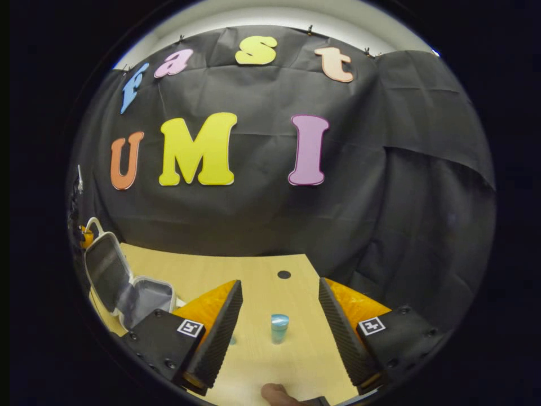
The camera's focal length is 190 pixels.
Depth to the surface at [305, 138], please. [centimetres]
Approx. 68.4 cm.
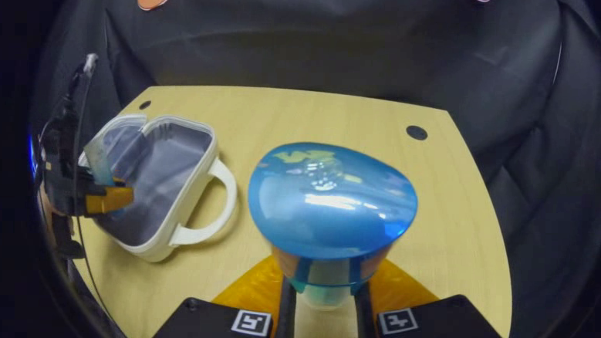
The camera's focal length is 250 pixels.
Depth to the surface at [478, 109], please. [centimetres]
Approx. 63.0 cm.
